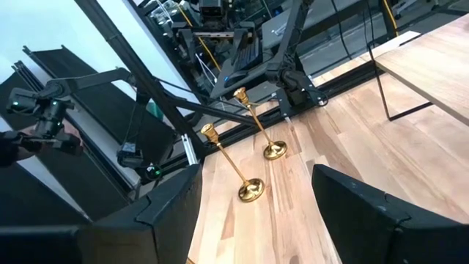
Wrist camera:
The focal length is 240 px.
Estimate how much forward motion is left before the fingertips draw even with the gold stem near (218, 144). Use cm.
35.7 centimeters
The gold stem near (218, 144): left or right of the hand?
left
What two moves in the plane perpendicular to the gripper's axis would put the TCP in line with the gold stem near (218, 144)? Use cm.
5.4 centimeters left / 14.1 centimeters down
